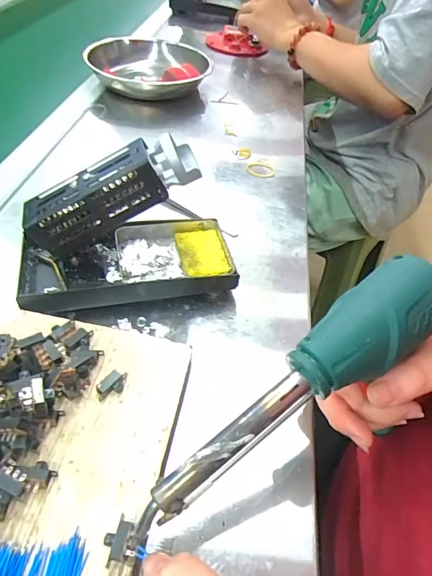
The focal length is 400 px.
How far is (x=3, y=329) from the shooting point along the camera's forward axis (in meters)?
0.275

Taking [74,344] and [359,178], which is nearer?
[74,344]

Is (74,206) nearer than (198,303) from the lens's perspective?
Yes

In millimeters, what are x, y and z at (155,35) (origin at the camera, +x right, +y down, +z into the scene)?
(-140, -589, 929)

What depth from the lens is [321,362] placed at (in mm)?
186

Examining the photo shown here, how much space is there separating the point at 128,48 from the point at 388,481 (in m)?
0.662

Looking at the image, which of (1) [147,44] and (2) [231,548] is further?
(1) [147,44]

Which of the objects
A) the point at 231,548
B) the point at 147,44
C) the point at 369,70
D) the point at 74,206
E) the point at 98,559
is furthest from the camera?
the point at 147,44

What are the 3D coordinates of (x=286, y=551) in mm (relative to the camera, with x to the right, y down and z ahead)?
(37, 141, 212)

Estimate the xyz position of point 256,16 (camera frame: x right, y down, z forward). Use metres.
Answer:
(0.069, -0.467, 0.686)

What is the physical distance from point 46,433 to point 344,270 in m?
0.793

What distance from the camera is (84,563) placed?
188 millimetres

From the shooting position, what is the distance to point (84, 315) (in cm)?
30.9

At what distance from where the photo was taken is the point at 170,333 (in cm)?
30.3

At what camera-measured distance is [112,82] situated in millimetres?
556

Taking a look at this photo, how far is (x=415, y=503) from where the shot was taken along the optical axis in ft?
0.791

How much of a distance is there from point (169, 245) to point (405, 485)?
25.2 cm

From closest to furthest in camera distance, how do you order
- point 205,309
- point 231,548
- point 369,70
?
point 231,548 → point 205,309 → point 369,70

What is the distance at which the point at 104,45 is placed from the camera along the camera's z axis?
60.3 centimetres

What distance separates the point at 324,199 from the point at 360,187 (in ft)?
0.225

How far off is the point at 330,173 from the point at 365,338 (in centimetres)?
64.8

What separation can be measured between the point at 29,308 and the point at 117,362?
8.0 centimetres

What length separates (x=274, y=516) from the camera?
0.225 metres
